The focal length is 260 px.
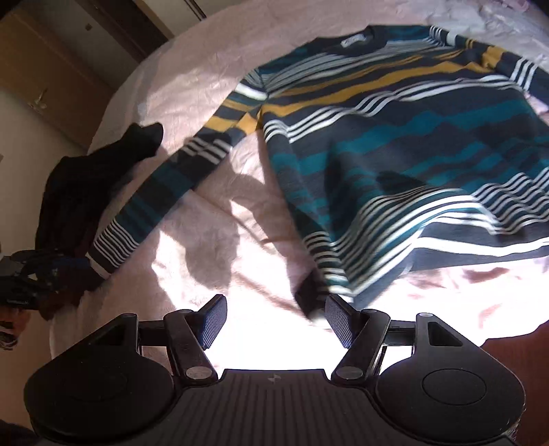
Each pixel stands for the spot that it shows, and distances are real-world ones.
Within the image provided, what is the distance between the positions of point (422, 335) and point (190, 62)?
30.52 inches

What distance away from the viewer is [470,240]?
17.8 cm

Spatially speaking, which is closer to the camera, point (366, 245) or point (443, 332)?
point (443, 332)

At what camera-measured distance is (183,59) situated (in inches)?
23.44

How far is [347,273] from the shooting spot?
201 mm

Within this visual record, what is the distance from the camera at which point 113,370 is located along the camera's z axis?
0.163 feet

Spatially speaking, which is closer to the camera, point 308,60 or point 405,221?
point 405,221

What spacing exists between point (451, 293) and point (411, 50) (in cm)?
40.7

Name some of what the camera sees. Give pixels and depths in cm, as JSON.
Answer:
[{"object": "pink bedspread", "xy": [220, 247], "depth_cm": 27.6}, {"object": "dark cuff", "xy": [103, 266], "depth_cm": 34.0}, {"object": "striped knit sweater", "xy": [395, 137], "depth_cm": 24.4}]

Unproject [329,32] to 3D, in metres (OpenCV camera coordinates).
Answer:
(0.114, -0.453, 0.421)

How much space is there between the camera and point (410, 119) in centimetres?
24.7

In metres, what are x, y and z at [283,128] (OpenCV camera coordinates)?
(0.007, -0.137, 0.302)

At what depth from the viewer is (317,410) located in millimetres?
44

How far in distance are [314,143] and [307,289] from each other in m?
0.17

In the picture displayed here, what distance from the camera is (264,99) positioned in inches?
14.36

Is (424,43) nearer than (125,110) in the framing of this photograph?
Yes

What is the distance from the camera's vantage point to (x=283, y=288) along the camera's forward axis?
0.747 ft

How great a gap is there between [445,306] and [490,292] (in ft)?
0.16
